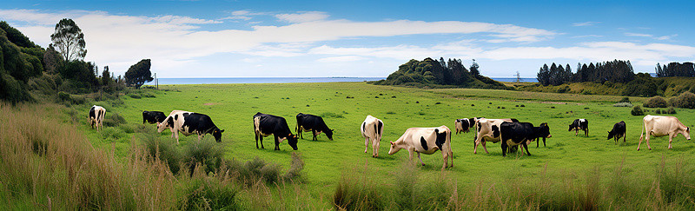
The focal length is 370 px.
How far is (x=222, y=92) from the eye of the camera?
74500 millimetres

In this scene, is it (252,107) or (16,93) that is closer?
(16,93)

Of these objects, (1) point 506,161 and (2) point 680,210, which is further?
(1) point 506,161

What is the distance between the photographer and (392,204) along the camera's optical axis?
6.10 metres

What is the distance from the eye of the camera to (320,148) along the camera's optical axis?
55.0 feet

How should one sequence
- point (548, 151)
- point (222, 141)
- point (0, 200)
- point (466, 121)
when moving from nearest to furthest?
point (0, 200) → point (222, 141) → point (548, 151) → point (466, 121)

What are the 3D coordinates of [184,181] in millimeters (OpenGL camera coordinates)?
(-2557, -1200, -5848)

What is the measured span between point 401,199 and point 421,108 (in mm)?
37540

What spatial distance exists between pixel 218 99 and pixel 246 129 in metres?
32.6

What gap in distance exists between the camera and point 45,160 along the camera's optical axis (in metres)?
6.71

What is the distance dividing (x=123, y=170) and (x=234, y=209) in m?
1.79

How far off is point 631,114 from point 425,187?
38222mm

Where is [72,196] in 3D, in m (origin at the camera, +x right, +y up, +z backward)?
(-3.36, -1.12, -4.55)

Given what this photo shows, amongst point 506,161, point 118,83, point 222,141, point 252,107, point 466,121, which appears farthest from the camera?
point 118,83

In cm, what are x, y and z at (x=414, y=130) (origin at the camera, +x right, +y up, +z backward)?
(236, -88, -1305)

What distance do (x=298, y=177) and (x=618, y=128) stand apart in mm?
16915

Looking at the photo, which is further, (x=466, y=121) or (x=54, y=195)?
(x=466, y=121)

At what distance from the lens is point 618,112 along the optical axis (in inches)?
1473

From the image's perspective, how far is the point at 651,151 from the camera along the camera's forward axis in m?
14.7

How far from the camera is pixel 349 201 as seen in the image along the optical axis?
6.02 meters

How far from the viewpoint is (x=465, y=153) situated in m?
16.8

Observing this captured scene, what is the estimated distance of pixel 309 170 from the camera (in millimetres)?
11180

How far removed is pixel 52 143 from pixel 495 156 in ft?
47.5
